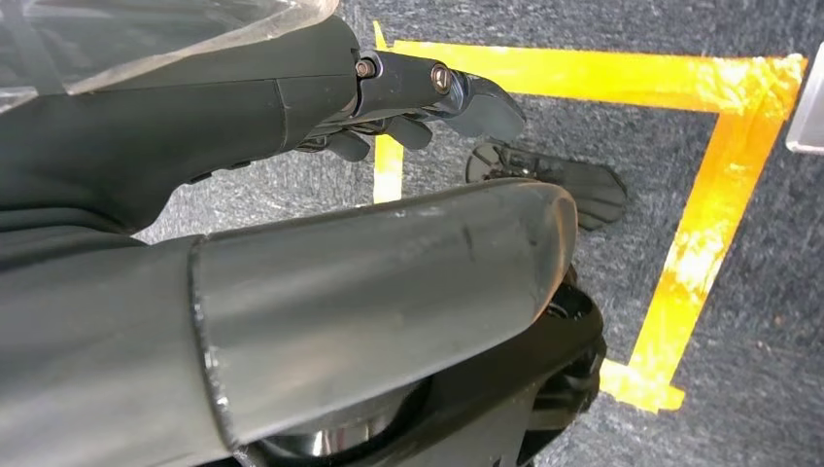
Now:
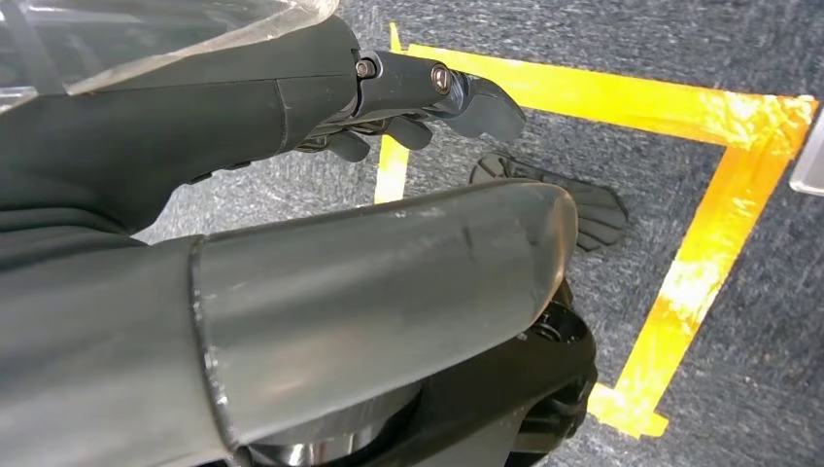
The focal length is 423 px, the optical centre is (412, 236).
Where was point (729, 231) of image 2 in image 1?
[729, 197]
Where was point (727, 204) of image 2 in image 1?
[724, 171]
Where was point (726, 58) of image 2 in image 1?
[711, 25]
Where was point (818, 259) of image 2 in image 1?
[820, 217]
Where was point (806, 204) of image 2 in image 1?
[804, 164]
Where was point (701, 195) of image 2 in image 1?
[697, 164]
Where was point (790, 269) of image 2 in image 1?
[793, 231]
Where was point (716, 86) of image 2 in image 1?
[703, 53]
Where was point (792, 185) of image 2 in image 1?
[788, 145]
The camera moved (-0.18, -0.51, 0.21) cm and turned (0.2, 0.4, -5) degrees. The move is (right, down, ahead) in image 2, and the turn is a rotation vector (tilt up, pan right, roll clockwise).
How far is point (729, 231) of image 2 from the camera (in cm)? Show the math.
Same point in image 1: (729, 197)
Lens distortion: small
Corrected for the turn = (729, 197) rotated by (-0.2, -0.4, 5) degrees = (726, 226)
Shift in y = 226 - 231 = -5 px, too small to triangulate
Depth ~ 53.6 cm
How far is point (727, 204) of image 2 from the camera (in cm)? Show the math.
Same point in image 1: (724, 171)
Lens distortion: small
Corrected for the turn = (724, 171) rotated by (-0.2, -0.4, 5) degrees = (724, 200)
Shift in y = 200 - 204 = -4 px, too small to triangulate
Depth ~ 52.8 cm
